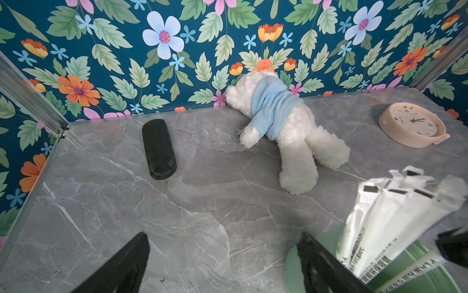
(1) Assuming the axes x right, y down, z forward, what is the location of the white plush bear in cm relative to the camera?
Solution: (16.3, -1.7, 34.7)
